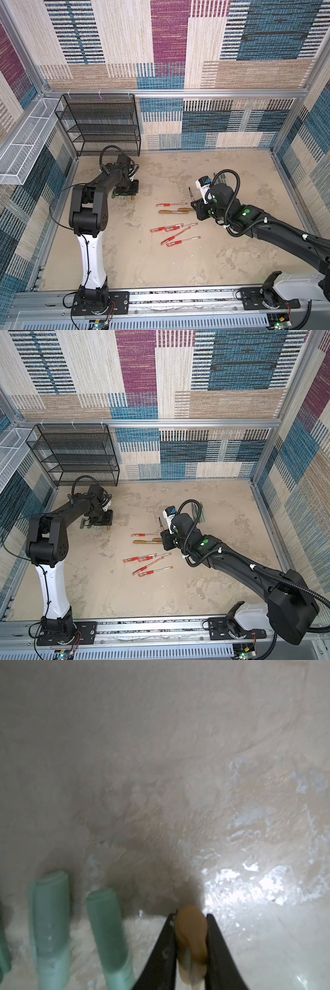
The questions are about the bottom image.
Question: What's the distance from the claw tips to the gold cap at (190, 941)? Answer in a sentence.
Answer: The gap between the jaw tips and the gold cap at (190, 941) is about 2.5 centimeters.

